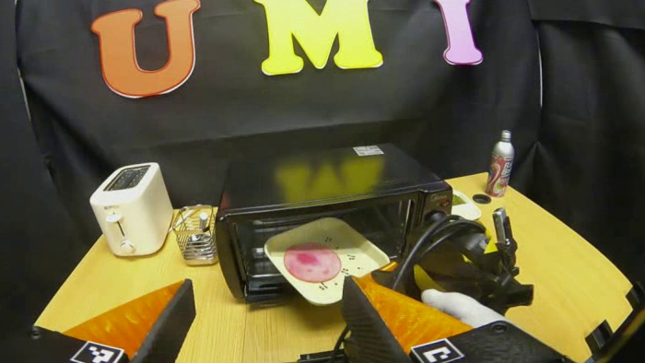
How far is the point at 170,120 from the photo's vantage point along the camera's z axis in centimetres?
65.7

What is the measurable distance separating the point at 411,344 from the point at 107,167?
85.0 cm

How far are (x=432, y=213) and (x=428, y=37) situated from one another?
0.636m

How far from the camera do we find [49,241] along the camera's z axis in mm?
555

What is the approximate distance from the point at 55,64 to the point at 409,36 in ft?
3.302

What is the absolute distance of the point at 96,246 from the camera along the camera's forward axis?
0.506 meters

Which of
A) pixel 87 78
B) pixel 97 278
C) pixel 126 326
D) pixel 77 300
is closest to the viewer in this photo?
pixel 126 326

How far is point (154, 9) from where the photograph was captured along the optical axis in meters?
0.533

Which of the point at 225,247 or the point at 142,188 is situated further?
the point at 142,188

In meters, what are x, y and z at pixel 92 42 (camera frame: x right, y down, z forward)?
(-0.582, -0.409, 0.506)

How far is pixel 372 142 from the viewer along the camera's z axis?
81.4 cm

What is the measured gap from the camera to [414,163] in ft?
1.561

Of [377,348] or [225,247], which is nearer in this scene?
[377,348]

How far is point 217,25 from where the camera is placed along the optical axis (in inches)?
23.66

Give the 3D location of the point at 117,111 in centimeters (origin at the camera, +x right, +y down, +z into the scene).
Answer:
(-52.3, -20.4, 60.3)

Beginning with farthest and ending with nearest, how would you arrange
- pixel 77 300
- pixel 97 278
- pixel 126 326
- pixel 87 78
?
1. pixel 87 78
2. pixel 97 278
3. pixel 77 300
4. pixel 126 326

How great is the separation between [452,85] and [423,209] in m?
0.617

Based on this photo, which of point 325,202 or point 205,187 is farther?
point 205,187

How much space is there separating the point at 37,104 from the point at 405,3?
43.97 inches

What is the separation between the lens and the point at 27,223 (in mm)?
477

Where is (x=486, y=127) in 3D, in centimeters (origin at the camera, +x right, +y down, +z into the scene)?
(58.1, -19.6, 89.5)

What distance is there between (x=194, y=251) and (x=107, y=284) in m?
0.193

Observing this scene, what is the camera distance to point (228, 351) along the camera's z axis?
0.331 meters
